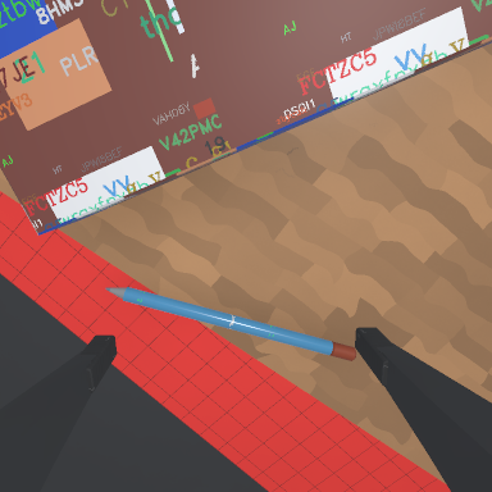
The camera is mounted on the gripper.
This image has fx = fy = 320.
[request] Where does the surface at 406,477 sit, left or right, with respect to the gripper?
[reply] Right for the surface at 406,477.
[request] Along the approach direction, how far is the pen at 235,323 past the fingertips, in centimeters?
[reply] The pen at 235,323: 1.2 cm.
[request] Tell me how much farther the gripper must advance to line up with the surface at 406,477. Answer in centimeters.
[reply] About 2.1 cm along the axis.
